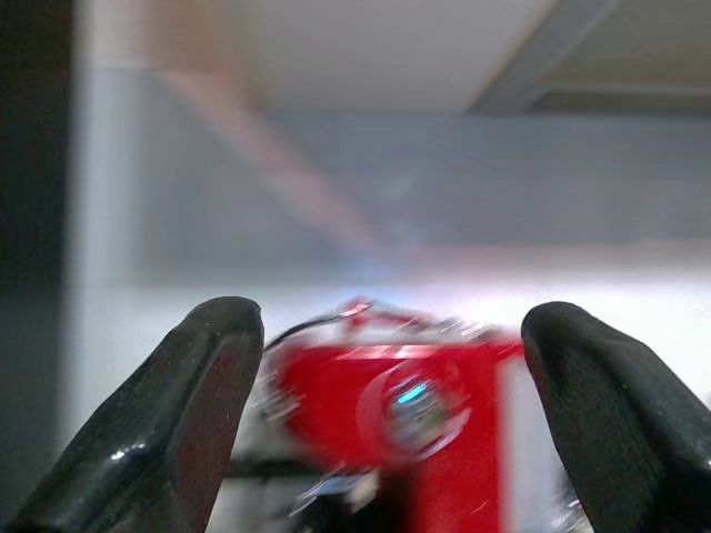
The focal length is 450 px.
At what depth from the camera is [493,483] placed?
1.220 ft

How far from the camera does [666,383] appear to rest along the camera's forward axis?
66 mm

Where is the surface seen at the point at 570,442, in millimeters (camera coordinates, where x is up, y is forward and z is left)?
(-32, 81, -38)

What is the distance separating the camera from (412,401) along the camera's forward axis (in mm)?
364

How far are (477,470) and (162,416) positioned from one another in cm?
36.5

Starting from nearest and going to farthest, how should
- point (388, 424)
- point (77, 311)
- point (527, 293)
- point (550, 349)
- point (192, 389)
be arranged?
1. point (192, 389)
2. point (550, 349)
3. point (388, 424)
4. point (77, 311)
5. point (527, 293)

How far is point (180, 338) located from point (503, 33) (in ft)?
1.606

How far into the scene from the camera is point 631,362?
0.070 metres

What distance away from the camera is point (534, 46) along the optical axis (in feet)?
1.583

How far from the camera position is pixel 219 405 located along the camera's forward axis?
0.074 meters

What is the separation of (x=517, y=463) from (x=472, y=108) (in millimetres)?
485

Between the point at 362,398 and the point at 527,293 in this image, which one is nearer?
the point at 362,398

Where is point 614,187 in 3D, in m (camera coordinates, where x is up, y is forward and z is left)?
(0.137, 0.791, -0.448)

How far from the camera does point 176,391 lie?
0.211ft

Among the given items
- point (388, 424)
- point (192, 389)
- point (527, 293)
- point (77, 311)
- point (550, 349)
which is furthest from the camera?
point (527, 293)

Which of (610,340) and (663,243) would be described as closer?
(610,340)

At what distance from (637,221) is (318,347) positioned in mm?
668

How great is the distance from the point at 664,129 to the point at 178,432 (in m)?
0.988

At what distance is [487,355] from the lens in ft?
1.296

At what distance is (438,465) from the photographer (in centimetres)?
36.6

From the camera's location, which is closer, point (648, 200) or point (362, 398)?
point (362, 398)

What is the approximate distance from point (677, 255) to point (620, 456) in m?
0.891

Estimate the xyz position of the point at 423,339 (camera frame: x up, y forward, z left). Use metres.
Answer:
(-0.070, 0.430, -0.061)
